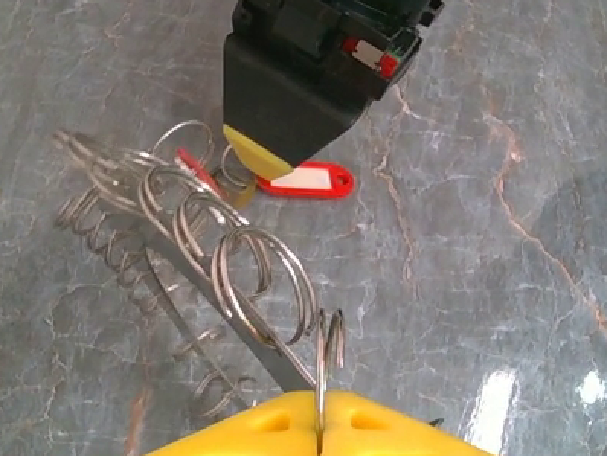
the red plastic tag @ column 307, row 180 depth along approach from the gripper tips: 19.4 cm
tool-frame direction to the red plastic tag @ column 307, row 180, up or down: Down
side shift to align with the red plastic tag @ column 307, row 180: Left 0.6 cm
